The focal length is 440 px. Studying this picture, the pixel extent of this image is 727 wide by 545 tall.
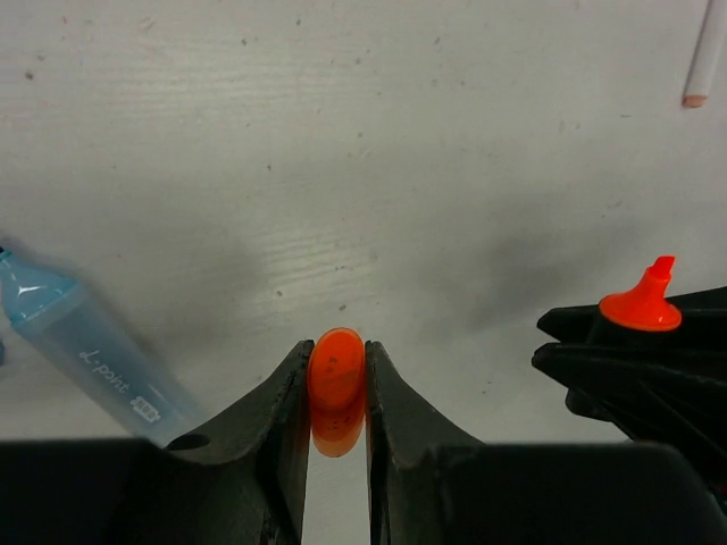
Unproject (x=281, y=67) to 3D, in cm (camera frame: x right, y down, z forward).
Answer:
(-3.6, -8.3, 17.5)

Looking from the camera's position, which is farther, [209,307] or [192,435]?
[209,307]

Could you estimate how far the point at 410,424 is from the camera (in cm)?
8.2

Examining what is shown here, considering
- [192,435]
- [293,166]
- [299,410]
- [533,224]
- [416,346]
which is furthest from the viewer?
[533,224]

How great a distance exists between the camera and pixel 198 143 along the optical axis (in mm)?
167

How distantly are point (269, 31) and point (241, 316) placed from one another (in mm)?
115

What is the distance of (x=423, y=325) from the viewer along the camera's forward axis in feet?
0.793

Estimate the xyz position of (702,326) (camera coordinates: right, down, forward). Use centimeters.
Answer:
(12.6, 1.9, 16.7)

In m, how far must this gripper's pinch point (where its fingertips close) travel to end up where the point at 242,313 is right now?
0.063

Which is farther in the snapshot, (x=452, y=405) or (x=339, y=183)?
(x=452, y=405)

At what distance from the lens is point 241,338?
193 mm

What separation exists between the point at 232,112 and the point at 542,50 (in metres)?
0.175

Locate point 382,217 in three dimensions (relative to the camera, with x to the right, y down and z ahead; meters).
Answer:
(0.006, -0.028, 0.214)

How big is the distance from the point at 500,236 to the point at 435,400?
102 millimetres

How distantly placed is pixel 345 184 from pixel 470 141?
0.076 metres

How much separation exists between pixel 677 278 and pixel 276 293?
1.142ft

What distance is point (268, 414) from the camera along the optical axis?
0.086m

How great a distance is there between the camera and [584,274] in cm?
30.4

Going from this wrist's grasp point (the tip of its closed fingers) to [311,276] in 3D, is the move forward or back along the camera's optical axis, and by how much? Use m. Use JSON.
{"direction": "forward", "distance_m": 0.054}

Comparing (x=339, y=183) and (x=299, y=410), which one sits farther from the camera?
(x=339, y=183)

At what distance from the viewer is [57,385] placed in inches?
6.35

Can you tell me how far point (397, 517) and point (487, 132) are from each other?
21.0 cm

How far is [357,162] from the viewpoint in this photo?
201 millimetres

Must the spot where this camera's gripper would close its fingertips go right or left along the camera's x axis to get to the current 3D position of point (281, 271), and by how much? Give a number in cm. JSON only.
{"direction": "left", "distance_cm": 3.1}

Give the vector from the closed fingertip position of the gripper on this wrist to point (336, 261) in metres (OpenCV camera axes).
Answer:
(-0.008, -0.031, 0.059)

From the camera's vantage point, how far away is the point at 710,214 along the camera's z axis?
1.227ft

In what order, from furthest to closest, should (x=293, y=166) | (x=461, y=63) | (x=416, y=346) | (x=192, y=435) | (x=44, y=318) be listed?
1. (x=416, y=346)
2. (x=461, y=63)
3. (x=293, y=166)
4. (x=44, y=318)
5. (x=192, y=435)
